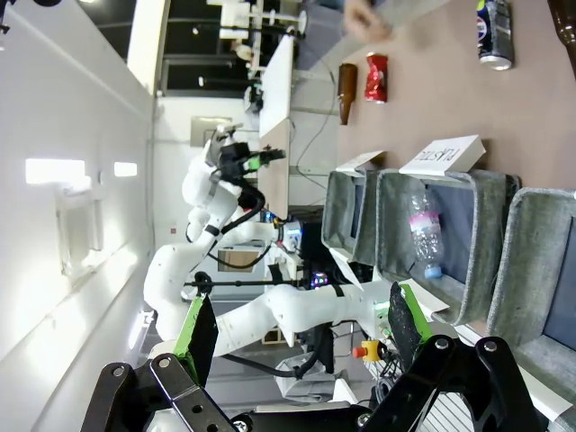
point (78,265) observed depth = 2.38 m
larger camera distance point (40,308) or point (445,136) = point (40,308)
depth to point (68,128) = 2.21 m
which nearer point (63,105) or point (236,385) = point (63,105)
